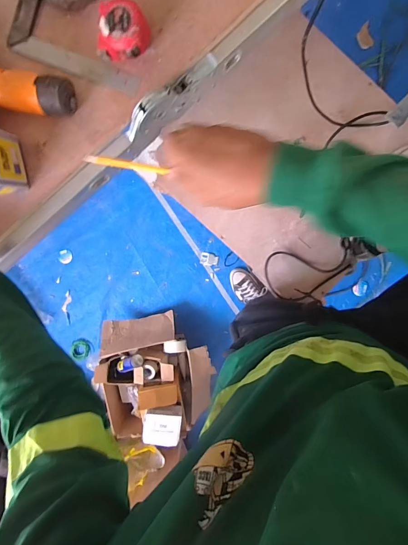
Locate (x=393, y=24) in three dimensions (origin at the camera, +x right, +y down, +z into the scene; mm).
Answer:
(755, -987, 1223)

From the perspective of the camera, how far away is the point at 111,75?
44.4cm

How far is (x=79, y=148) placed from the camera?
1.517ft

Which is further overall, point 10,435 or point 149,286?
point 149,286

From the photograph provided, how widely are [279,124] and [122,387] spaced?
124.6 cm

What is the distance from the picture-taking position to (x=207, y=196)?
0.314m

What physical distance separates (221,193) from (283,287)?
0.600 meters

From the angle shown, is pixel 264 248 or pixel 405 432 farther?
pixel 264 248

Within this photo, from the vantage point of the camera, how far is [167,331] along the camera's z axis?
1.365 meters

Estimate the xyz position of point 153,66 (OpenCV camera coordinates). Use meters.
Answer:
(-0.073, -0.293, 0.440)

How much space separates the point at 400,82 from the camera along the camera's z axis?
4.129ft

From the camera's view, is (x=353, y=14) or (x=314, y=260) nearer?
(x=314, y=260)

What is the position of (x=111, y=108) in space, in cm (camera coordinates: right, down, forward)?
(-13.5, -24.0, 45.4)

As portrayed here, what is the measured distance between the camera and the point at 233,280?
56.89 inches

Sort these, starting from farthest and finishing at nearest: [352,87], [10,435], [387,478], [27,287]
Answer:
[27,287]
[352,87]
[10,435]
[387,478]

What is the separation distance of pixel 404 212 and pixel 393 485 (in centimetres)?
19.6

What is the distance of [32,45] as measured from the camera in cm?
44.2

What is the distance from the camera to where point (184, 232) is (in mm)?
1426

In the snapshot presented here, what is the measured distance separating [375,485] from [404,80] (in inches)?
61.25

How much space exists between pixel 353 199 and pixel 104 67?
39.9cm

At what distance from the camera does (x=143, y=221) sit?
4.681 ft

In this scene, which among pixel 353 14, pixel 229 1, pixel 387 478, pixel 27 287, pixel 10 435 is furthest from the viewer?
pixel 27 287

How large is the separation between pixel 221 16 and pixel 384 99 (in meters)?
0.519
